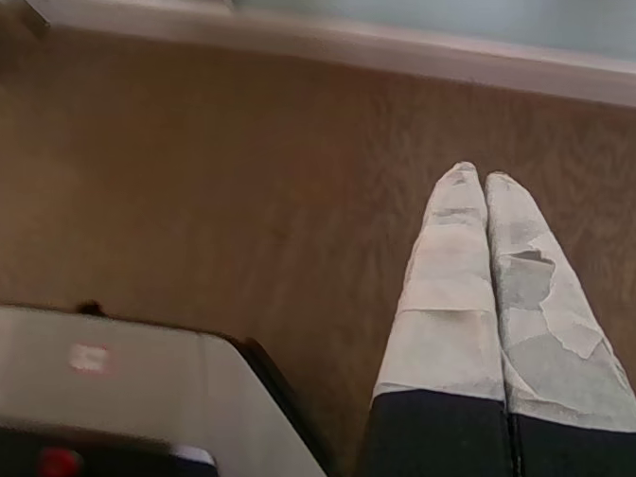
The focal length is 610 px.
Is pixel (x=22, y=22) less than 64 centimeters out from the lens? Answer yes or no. no
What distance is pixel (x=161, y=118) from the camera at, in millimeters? about 935 millimeters
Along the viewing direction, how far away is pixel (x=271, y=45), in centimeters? about 91.1 centimeters
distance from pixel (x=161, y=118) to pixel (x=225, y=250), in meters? about 0.231 meters
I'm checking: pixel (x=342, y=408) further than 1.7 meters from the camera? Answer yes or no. no
